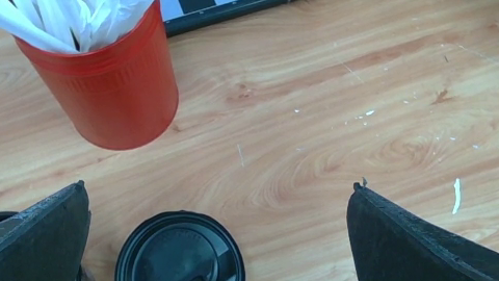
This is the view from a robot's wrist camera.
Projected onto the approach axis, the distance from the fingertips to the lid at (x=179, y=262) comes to 56 millimetres.
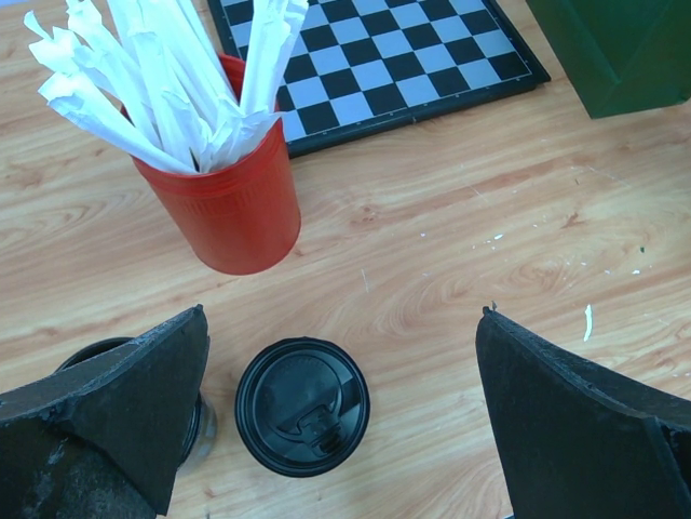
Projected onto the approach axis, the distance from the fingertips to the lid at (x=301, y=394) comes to 54 millimetres.
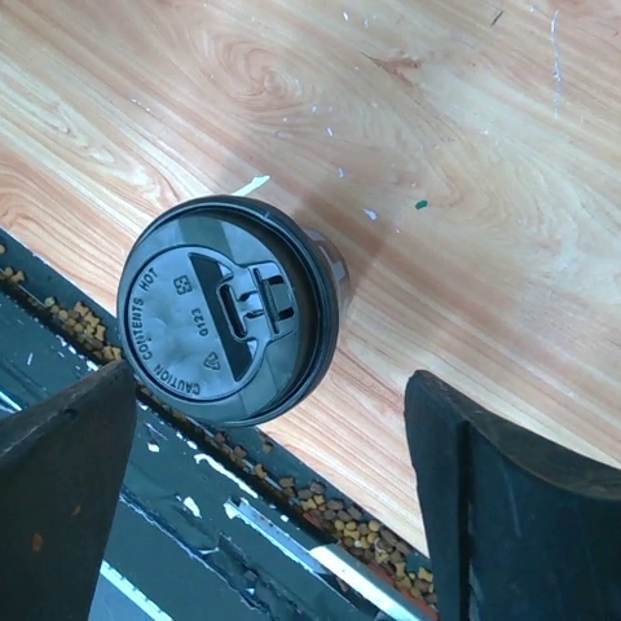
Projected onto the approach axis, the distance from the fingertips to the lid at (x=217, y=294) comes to 52 millimetres.
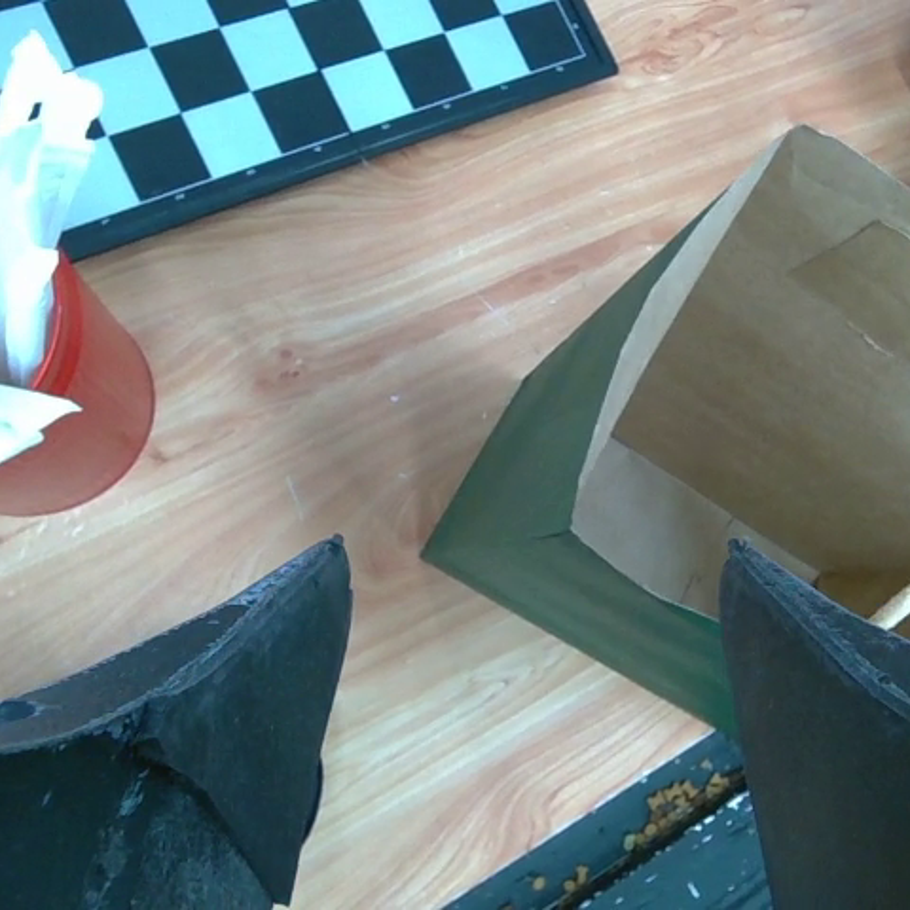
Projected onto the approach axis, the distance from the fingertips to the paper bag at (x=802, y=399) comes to 120 millimetres.
